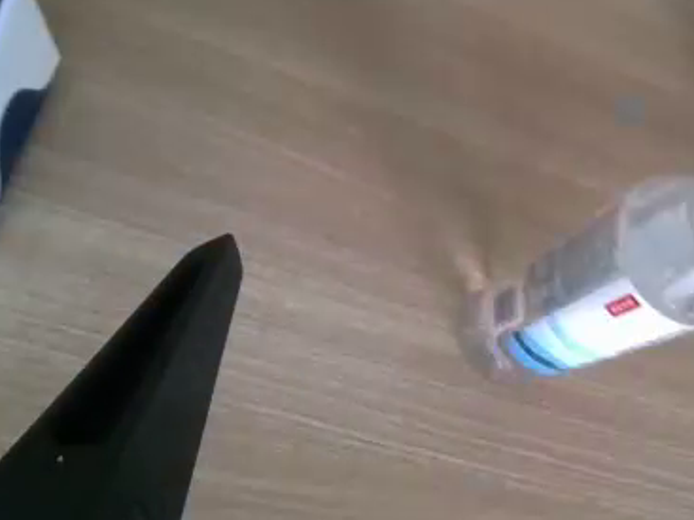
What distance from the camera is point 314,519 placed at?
0.276m

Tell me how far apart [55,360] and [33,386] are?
0.013 metres

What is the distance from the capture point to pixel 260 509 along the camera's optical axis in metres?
0.273

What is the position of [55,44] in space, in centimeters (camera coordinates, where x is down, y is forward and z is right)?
(-10.4, 31.6, -13.9)

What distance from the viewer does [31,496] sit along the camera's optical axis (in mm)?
71

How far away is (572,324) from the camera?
23.6 cm

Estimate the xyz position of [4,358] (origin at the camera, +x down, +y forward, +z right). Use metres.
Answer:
(0.041, 0.271, -0.141)

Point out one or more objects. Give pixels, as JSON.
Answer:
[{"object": "clear plastic bottle", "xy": [659, 269]}]

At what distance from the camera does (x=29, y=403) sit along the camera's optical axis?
26.9cm

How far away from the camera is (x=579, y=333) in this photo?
0.778ft

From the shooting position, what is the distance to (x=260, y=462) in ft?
0.914

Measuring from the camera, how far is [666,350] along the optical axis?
33.9 centimetres
